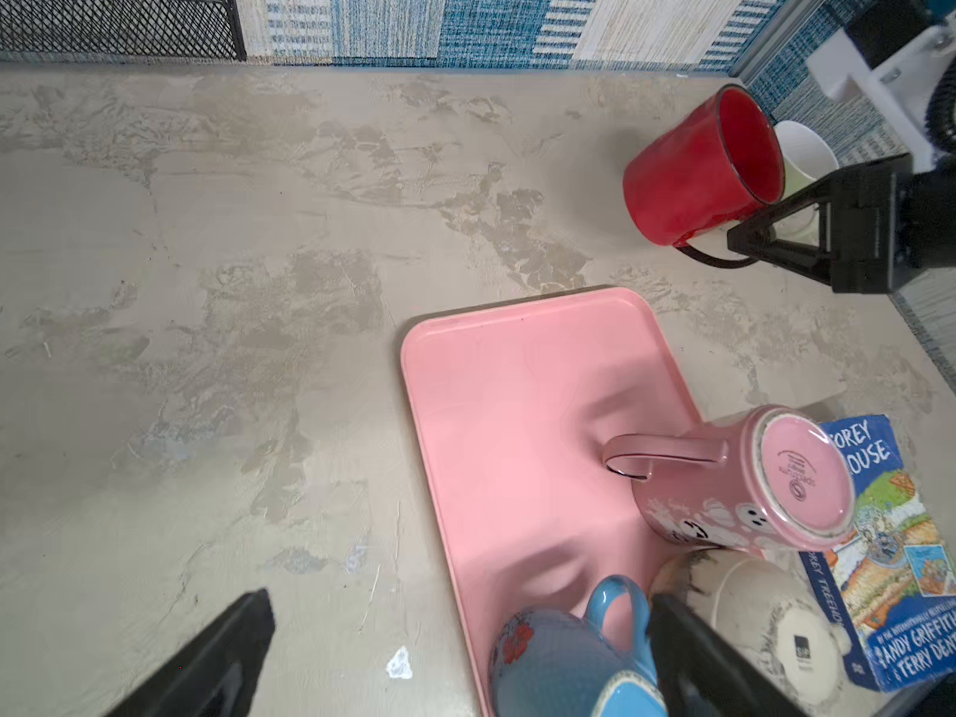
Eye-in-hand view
**Trimming the image upward from its lower edge, which of the handle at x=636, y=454 or the red mug at x=707, y=175 is the last to be trimmed off?
1: the handle
2: the red mug**
2: the red mug

**If I flick the handle sideways toward whichever left-or-right border of the image is farthest, does it go right or left?
1: left
2: right**
1: left

